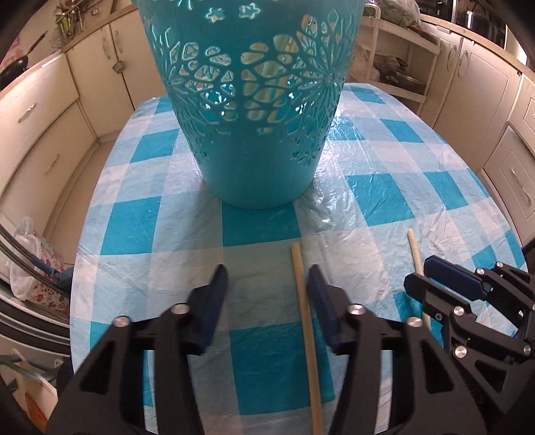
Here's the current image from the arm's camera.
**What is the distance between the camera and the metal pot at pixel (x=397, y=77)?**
Approximately 56.1 cm

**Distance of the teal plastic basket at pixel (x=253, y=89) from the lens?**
Approximately 7.4 cm

